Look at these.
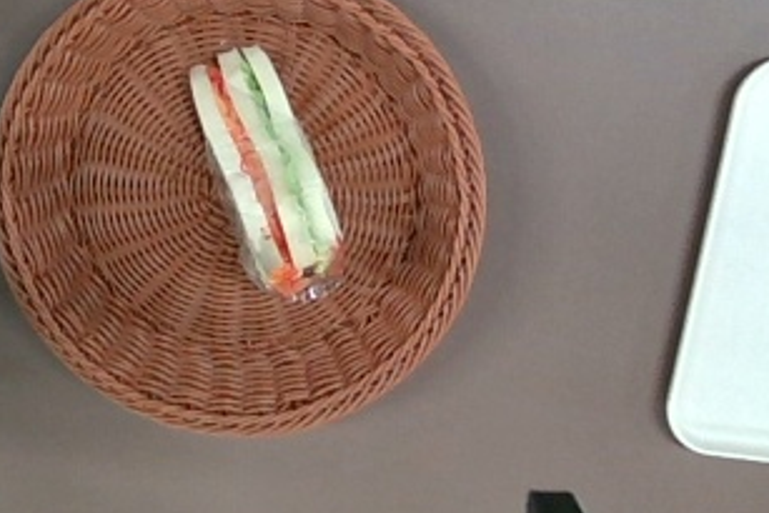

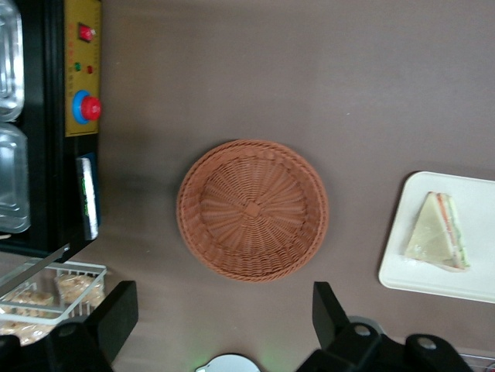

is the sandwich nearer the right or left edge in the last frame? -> right
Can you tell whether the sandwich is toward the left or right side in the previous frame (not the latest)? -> left
